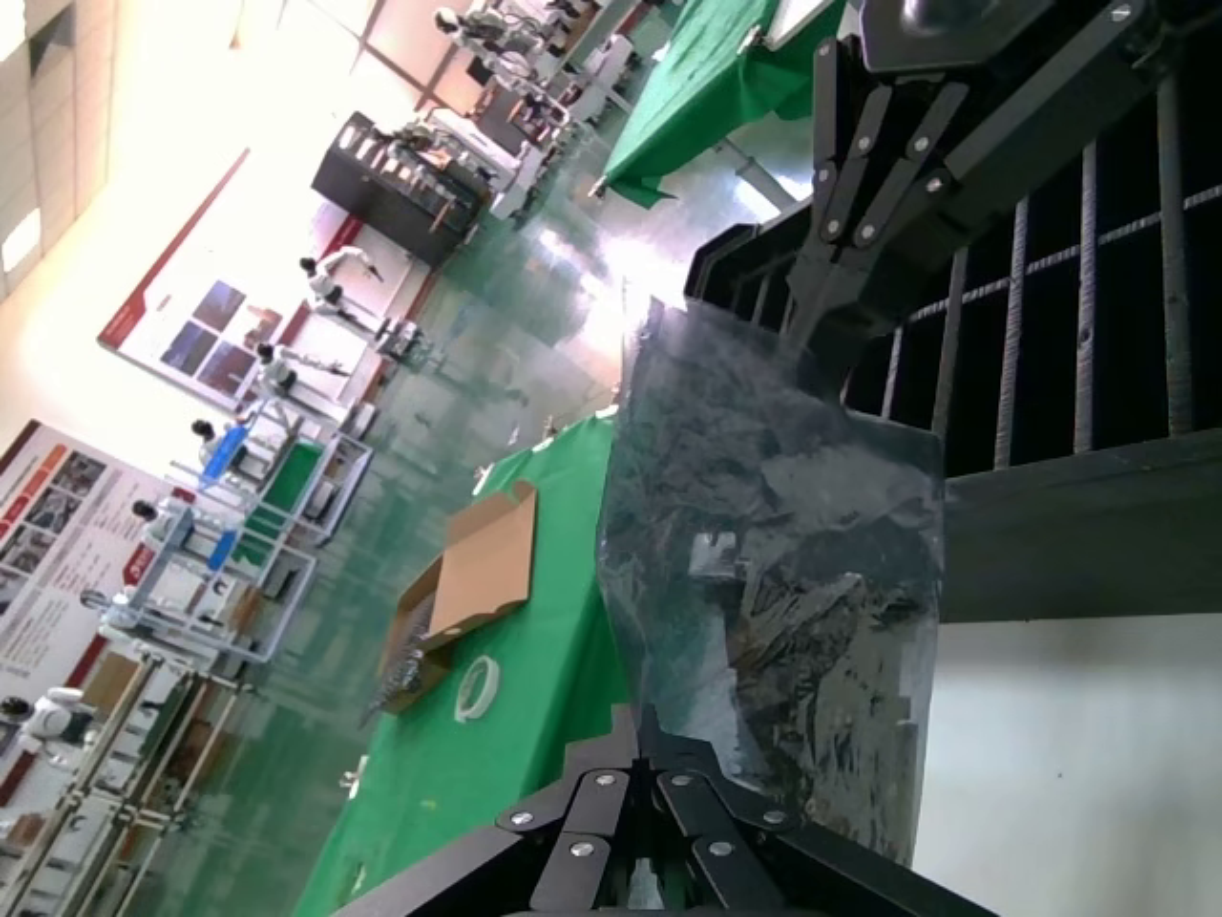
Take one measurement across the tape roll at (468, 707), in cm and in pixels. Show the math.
True size ≈ 9.5 cm
Edge pixels: (461, 723), (492, 661)
Size in pixels = √((492 - 461)² + (723 - 661)²) = 69 px
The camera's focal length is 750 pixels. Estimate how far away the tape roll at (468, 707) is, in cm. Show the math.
Distance = focal length × true size / size in pixels = 750 × 9.5 / 69 = 103.3 cm
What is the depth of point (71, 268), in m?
6.85
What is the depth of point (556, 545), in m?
1.10
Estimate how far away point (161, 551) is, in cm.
570.7
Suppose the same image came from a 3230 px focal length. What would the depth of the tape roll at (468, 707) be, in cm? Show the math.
Distance = focal length × true size / size in pixels = 3230 × 9.5 / 69 = 444.7 cm
